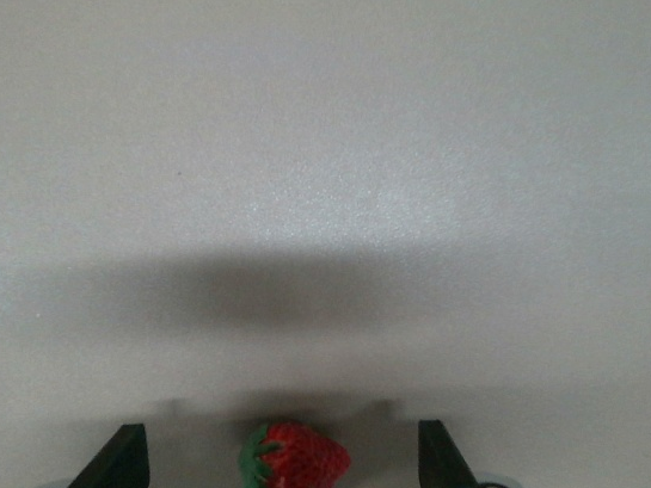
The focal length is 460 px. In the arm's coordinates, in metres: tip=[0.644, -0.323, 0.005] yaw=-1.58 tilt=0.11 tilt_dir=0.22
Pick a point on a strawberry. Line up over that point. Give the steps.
Strawberry: at (292, 465)
Going straight down, the gripper lands at: (284, 435)
Gap right in the picture ~ 0.003 m
Gap up in the picture ~ -0.007 m
Picture right, in the arm's axes = (cos(yaw), sin(yaw)) = (cos(-1.58), sin(-1.58)) = (-0.009, -1.000)
Picture up, in the arm's axes = (-sin(yaw), cos(yaw)) = (1.000, -0.009)
Move = gap right * picture right + gap up * picture up = 0.003 * (-0.009, -1.000) + (-0.007) * (1.000, -0.009) = (-0.007, -0.003) m
New position = tip + move = (0.644, -0.323) + (-0.007, -0.003) = (0.637, -0.326) m
Length of the move = sqrt((-0.007)**2 + (-0.003)**2) = 0.008 m
Lined up before the move (within 0.02 m)? 0.008 < 0.02, so yes
